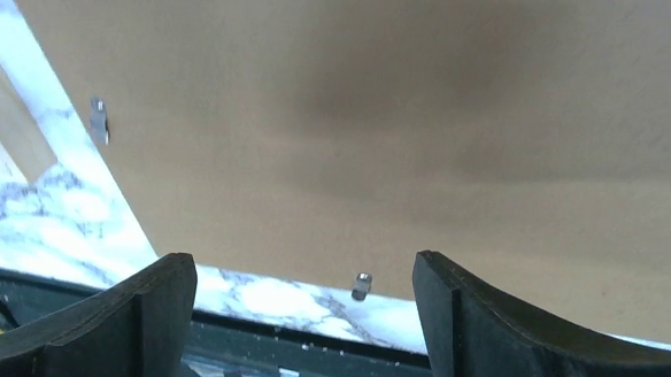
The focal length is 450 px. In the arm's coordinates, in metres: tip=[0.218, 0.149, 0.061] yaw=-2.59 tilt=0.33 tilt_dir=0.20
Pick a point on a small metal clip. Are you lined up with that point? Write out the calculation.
Small metal clip: at (363, 279)
Where the gripper would land: (343, 170)
Error right in the picture ≈ 0.012 m
Error up in the picture ≈ -0.072 m
Picture right, in the arm's axes = (cos(yaw), sin(yaw)) = (cos(-2.59), sin(-2.59)) = (-0.852, -0.524)
Picture up, in the arm's axes = (-sin(yaw), cos(yaw)) = (0.524, -0.852)
Move = error right · picture right + error up · picture up = 0.012 · (-0.852, -0.524) + (-0.072) · (0.524, -0.852) = (-0.048, 0.055) m
New position = tip + move = (0.218, 0.149) + (-0.048, 0.055) = (0.170, 0.204) m
Length of the move = √((-0.048)² + 0.055²) = 0.073 m
Lined up (within 0.02 m)? 0.073 ≥ 0.02, so no
